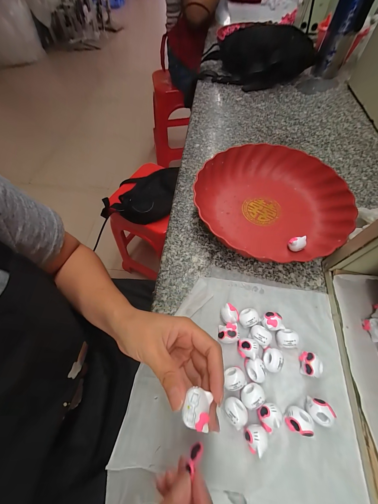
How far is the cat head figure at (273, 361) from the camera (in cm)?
23.2
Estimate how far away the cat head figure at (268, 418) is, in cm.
20.5
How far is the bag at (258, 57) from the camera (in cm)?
54.9
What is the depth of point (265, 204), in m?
0.32
